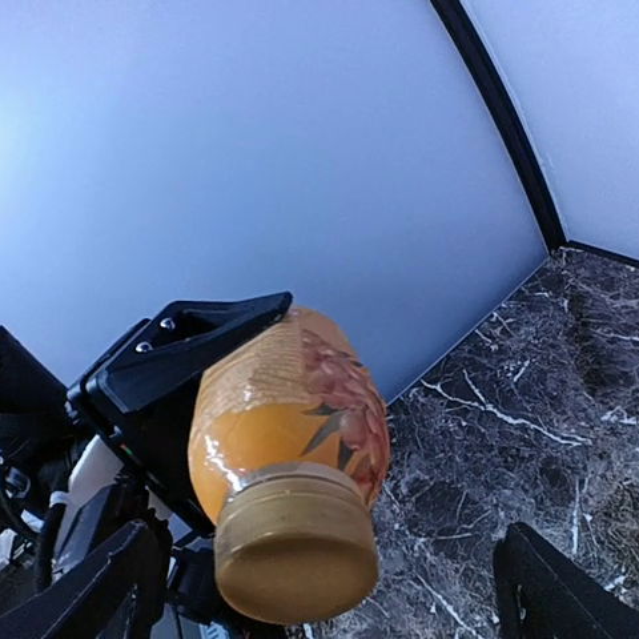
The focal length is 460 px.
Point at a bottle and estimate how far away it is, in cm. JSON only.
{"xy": [290, 439], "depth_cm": 11.4}
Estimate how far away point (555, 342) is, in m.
0.582
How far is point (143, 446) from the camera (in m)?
0.176
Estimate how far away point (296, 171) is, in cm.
57.7
